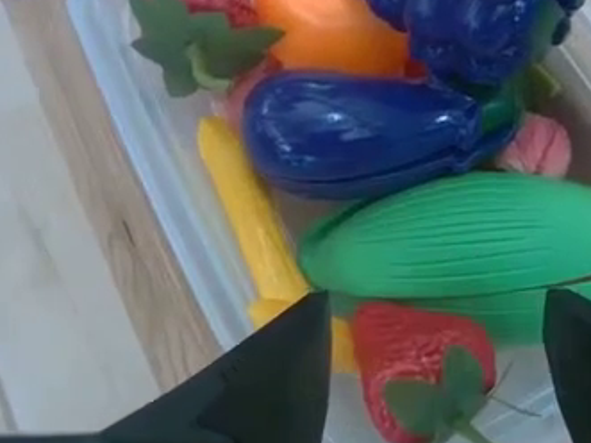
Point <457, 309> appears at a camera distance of 13.6 centimeters.
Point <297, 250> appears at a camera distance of 15.7 centimeters.
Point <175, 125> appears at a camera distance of 16.5 centimeters.
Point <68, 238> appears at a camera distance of 20.7 centimeters.
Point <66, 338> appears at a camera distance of 19.9 centimeters.
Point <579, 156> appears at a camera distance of 15.6 centimeters.
